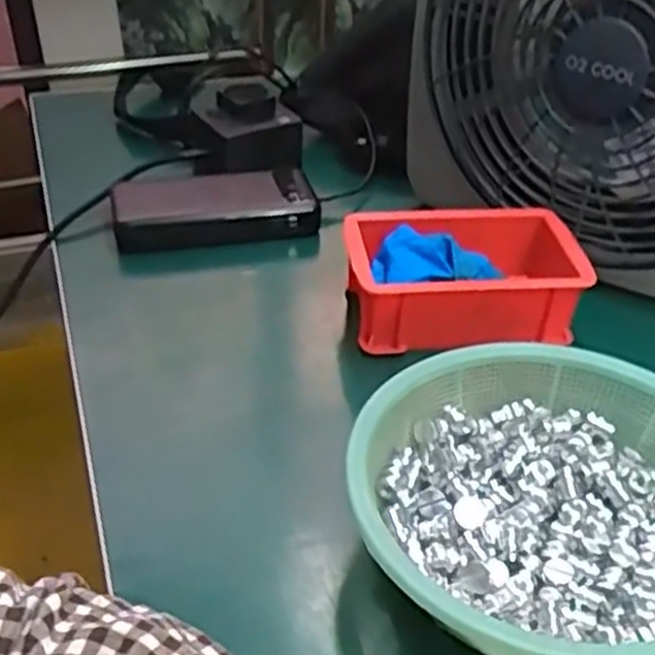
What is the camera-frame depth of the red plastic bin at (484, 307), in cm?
53.7
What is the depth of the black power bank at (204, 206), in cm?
62.1
